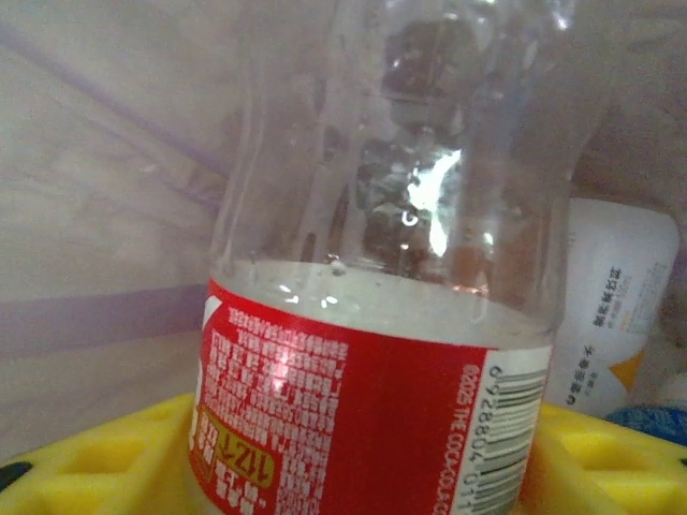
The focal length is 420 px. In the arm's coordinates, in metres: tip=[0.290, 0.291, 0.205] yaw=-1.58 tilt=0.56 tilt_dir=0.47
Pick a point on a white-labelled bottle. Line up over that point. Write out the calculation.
White-labelled bottle: at (617, 311)
Spot straight below the gripper: (351, 417)
Gap right in the picture ≈ 0.090 m
Gap up in the picture ≈ 0.015 m
Picture right, in the arm's axes = (cos(yaw), sin(yaw)) = (cos(-1.58), sin(-1.58)) = (-0.009, -1.000)
Picture up, in the arm's axes = (-sin(yaw), cos(yaw)) = (1.000, -0.009)
Move = gap right × picture right + gap up × picture up = 0.090 × (-0.009, -1.000) + 0.015 × (1.000, -0.009) = (0.014, -0.090) m
New position = tip + move = (0.290, 0.291) + (0.014, -0.090) = (0.304, 0.201) m
Distance to move = √(0.014² + (-0.090)²) = 0.091 m
Lined up to begin with (within 0.02 m)? 0.091 ≥ 0.02, so no
